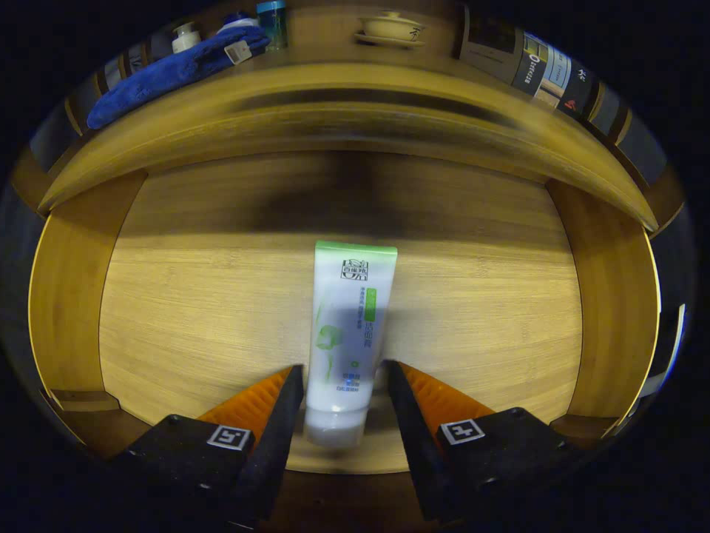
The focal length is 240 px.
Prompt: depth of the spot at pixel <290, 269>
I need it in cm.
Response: 15.8 centimeters

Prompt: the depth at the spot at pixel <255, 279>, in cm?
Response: 15.5 centimeters

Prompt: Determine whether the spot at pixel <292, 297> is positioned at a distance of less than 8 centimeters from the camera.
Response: nope

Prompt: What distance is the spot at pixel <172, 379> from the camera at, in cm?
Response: 13.0 centimeters

